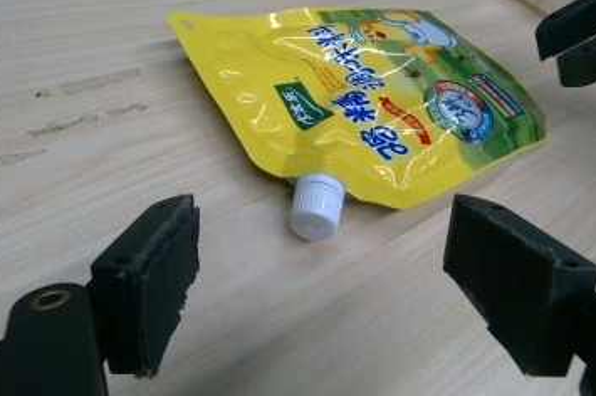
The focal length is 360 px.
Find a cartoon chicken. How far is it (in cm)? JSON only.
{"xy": [398, 26], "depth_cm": 23.3}
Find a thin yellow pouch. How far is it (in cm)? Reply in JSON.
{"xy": [373, 108], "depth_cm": 19.4}
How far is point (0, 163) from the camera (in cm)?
15.1
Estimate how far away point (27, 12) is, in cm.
20.6
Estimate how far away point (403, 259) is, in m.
0.164
